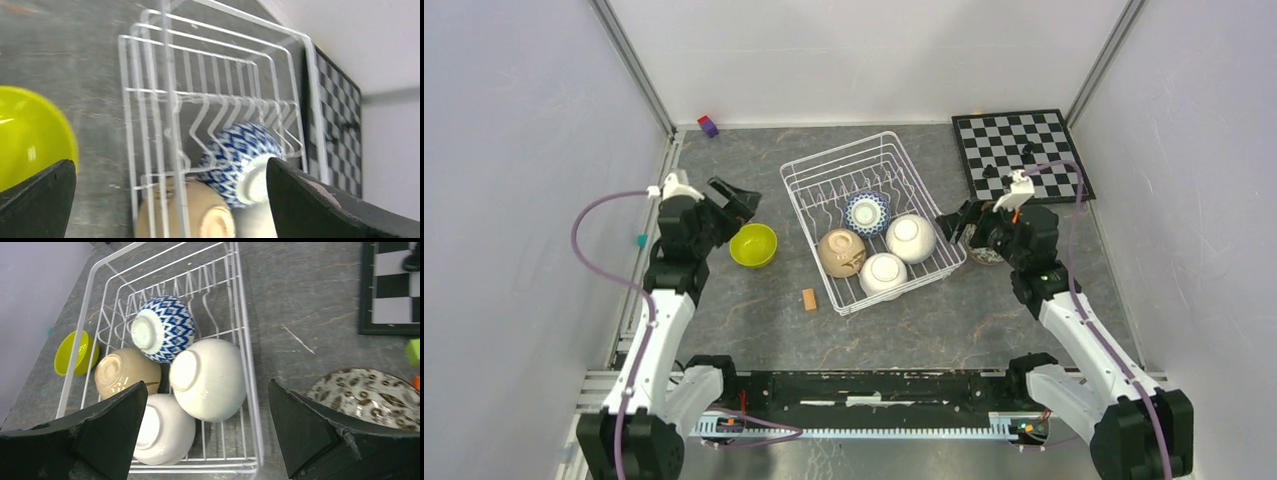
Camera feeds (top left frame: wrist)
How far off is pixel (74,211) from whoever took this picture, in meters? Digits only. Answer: 0.320
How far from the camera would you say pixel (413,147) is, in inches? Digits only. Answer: 34.7
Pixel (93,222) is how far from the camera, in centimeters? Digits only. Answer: 33.4
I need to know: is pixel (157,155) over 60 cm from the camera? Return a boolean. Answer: false
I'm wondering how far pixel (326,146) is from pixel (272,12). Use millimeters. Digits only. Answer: 312
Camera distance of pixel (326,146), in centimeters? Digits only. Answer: 75.5
